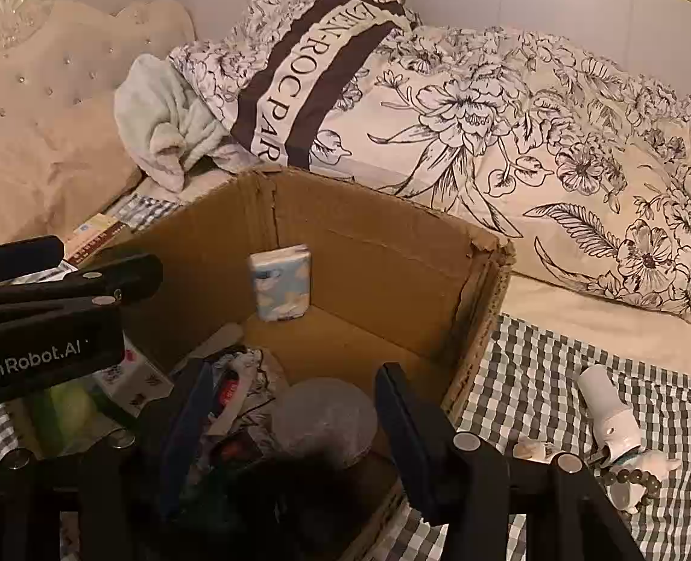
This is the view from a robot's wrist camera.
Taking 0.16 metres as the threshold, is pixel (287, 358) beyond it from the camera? Yes
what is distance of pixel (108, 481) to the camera Its depth is about 0.053 metres.
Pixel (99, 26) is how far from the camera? The camera is 0.882 metres from pixel (99, 26).
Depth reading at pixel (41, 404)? About 0.132 metres.
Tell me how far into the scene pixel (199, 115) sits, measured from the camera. That's 0.549 metres.
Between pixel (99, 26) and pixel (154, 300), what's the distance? 1.324 metres or so.
